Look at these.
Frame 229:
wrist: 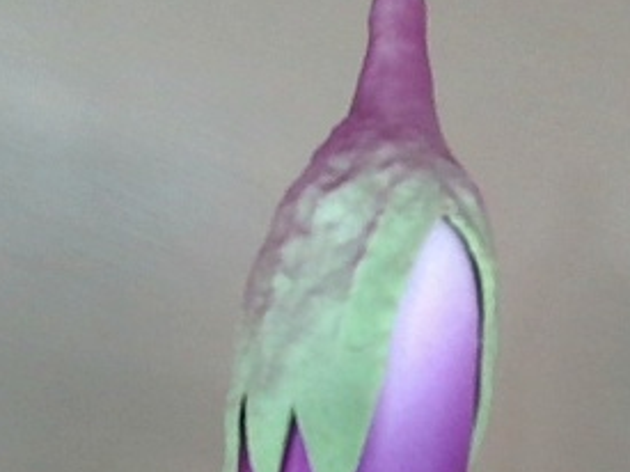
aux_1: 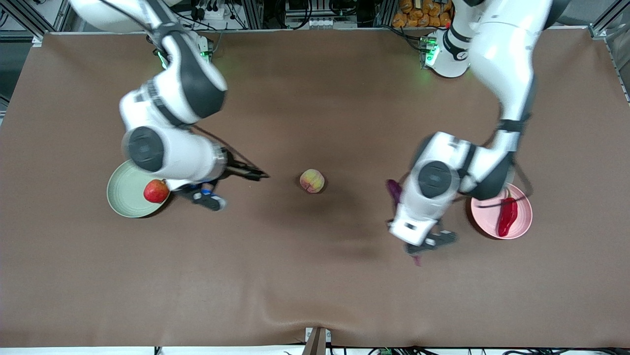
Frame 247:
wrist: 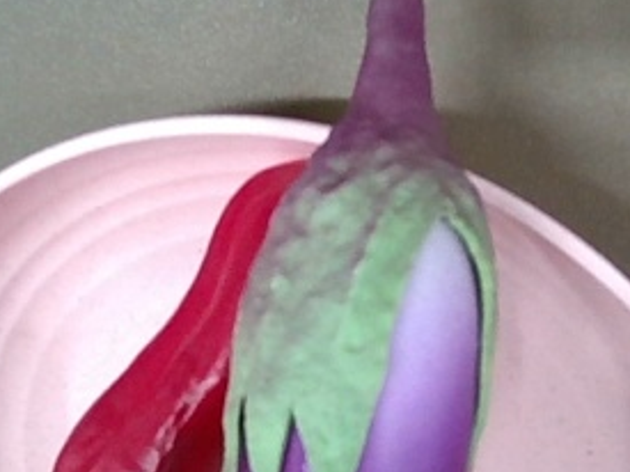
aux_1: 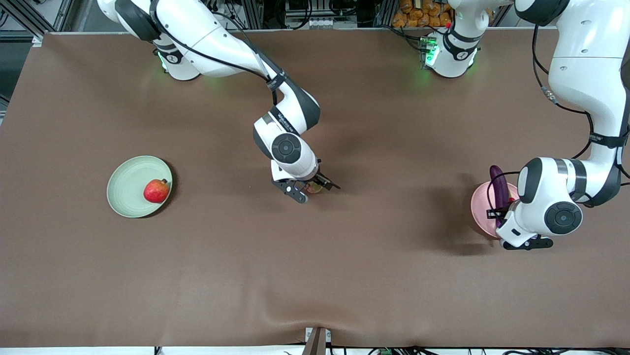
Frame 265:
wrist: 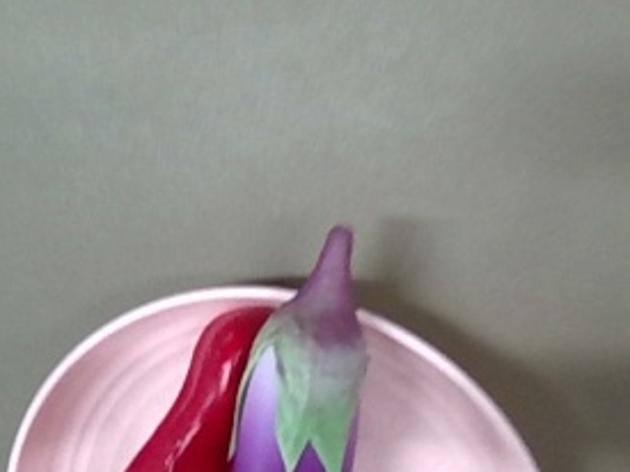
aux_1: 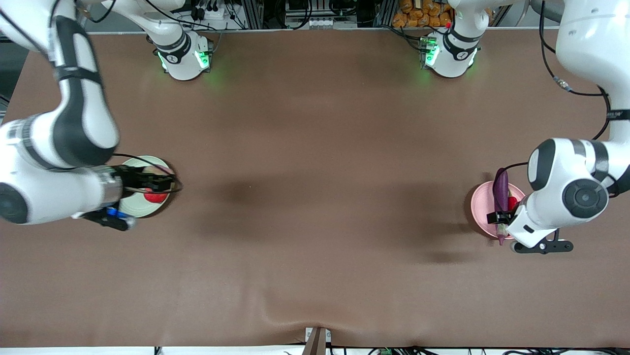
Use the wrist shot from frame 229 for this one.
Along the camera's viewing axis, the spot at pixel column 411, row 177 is 11 centimeters out.
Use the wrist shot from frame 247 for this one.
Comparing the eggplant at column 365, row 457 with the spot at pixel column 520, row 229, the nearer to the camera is the eggplant at column 365, row 457.
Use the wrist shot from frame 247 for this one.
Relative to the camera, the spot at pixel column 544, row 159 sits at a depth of 17 centimeters.
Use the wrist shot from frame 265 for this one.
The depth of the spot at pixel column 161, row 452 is 28 centimeters.
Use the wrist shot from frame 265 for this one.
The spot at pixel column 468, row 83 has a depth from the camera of 28 centimeters.
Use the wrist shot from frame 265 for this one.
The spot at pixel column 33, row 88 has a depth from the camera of 32 centimeters.
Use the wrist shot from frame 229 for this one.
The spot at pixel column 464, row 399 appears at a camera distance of 11 centimeters.
